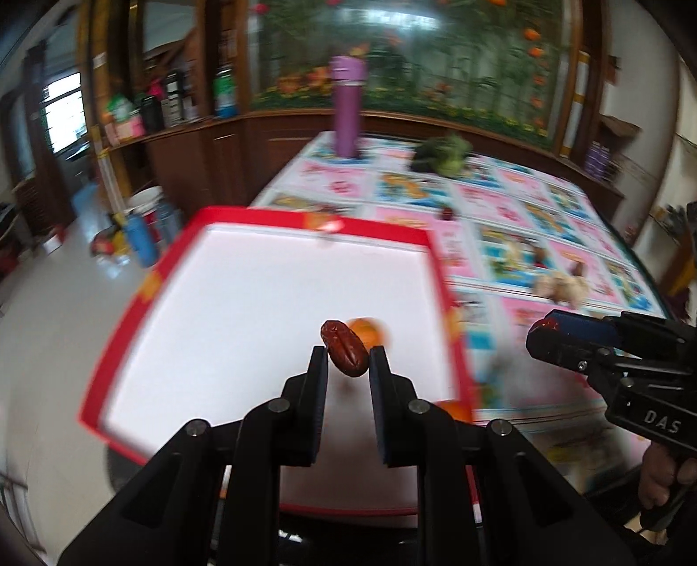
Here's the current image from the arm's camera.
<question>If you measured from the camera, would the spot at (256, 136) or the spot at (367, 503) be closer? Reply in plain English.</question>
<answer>The spot at (367, 503) is in front.</answer>
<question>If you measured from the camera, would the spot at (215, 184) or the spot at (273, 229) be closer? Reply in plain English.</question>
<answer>The spot at (273, 229) is in front.</answer>
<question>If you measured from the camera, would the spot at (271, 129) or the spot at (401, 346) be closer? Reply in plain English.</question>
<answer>The spot at (401, 346) is in front.</answer>
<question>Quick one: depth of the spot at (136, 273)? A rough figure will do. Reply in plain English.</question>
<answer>The depth is 1.3 m.</answer>
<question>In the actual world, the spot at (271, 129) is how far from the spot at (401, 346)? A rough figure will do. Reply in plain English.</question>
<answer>About 1.4 m apart.</answer>
